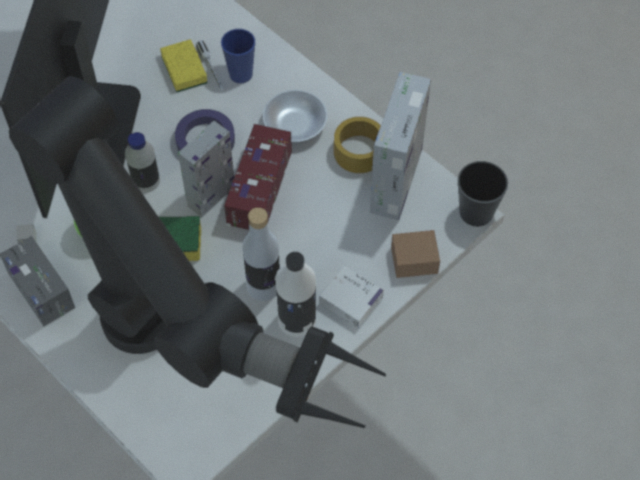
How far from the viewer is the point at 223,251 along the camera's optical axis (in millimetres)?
2124

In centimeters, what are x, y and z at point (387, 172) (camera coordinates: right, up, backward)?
(11.6, 11.6, -203.9)

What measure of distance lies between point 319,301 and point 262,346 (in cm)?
44.2

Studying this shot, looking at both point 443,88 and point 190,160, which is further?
point 443,88

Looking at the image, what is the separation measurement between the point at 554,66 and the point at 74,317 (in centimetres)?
177.9

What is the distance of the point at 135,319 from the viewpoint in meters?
1.917

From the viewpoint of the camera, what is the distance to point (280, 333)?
2.040 meters

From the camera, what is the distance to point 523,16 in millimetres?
3422

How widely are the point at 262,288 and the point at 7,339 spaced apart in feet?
3.588

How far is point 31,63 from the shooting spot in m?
1.873

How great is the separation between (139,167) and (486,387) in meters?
1.115

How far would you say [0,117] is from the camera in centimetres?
227.7

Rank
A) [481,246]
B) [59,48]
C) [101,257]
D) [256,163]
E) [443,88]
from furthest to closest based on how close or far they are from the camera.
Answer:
1. [443,88]
2. [481,246]
3. [256,163]
4. [59,48]
5. [101,257]

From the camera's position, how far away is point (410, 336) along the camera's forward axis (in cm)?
289.5

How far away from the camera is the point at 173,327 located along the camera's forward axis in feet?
5.360

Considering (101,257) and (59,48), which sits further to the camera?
(59,48)

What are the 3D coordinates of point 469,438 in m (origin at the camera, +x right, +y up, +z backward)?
(0.347, -0.460, -2.759)
